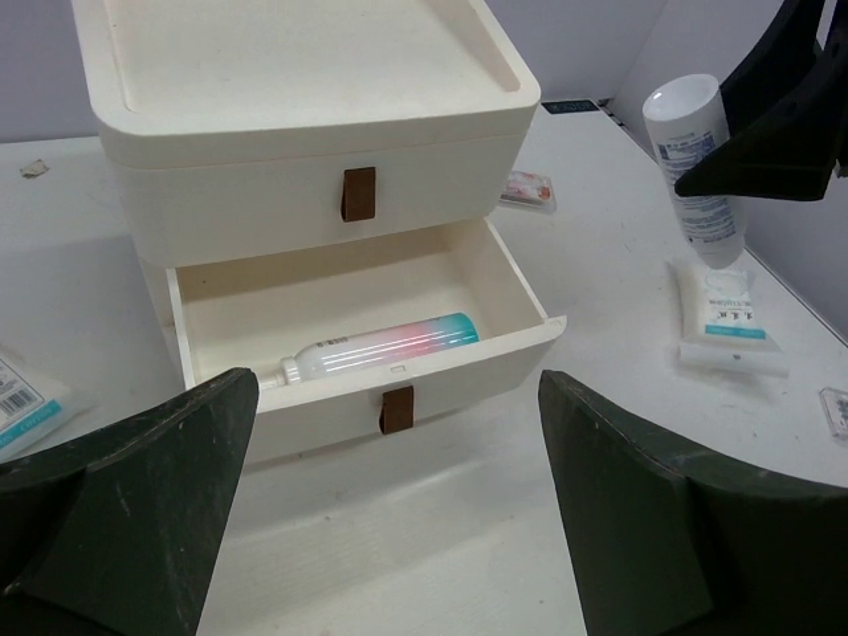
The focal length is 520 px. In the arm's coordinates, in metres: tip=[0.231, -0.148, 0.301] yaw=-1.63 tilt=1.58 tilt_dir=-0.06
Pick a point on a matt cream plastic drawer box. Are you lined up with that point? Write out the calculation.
Matt cream plastic drawer box: pixel (305, 147)
Spot straight below the gripper: (320, 599)
Error right in the picture ≈ -0.047 m
Error up in the picture ≈ 0.179 m
Picture right, in the arm's axes = (cos(yaw), sin(yaw)) = (cos(-1.63), sin(-1.63)) = (-0.059, -0.998)
Picture up, in the arm's axes = (-sin(yaw), cos(yaw)) = (0.998, -0.059)
Move = error right * picture right + error up * picture up = -0.047 * (-0.059, -0.998) + 0.179 * (0.998, -0.059) = (0.181, 0.036) m
New position = tip + move = (0.231, -0.148) + (0.181, 0.036) = (0.412, -0.112) m
Length of the move = sqrt(0.181^2 + 0.036^2) = 0.185 m
Lined up (within 0.02 m)? 0.185 >= 0.02, so no
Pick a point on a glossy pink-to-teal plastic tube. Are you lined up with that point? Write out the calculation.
Glossy pink-to-teal plastic tube: pixel (384, 349)
Spot straight below the gripper: (320, 599)
Error right in the picture ≈ 0.019 m
Error up in the picture ≈ 0.130 m
Picture right, in the arm's axes = (cos(yaw), sin(yaw)) = (cos(-1.63), sin(-1.63)) = (-0.059, -0.998)
Picture up, in the arm's axes = (-sin(yaw), cos(yaw)) = (0.998, -0.059)
Move = error right * picture right + error up * picture up = 0.019 * (-0.059, -0.998) + 0.130 * (0.998, -0.059) = (0.129, -0.027) m
New position = tip + move = (0.231, -0.148) + (0.129, -0.027) = (0.360, -0.175) m
Length of the move = sqrt(0.129^2 + (-0.027)^2) = 0.132 m
Lined up (within 0.02 m)? 0.132 >= 0.02, so no
